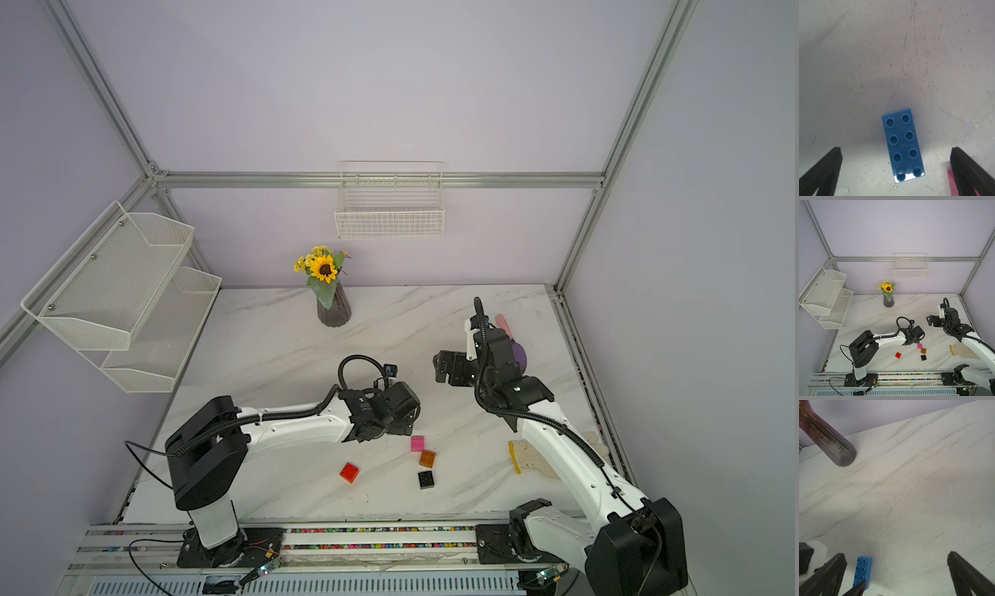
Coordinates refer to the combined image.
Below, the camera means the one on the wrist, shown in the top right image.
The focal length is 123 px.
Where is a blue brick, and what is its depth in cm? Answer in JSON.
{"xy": [903, 145], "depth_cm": 12.3}
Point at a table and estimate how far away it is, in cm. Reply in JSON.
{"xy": [895, 43], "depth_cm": 15.4}
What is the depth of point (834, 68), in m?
0.149
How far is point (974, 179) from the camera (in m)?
0.069
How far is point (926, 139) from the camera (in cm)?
14.3
